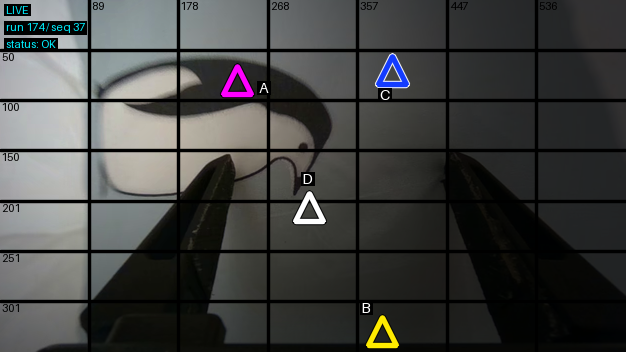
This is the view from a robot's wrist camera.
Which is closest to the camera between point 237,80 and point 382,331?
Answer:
point 382,331
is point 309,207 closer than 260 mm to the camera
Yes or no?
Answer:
Yes
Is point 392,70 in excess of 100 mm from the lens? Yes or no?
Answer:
Yes
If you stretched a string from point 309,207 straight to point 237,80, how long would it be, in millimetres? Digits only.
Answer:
68
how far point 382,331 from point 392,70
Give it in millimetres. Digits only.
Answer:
110
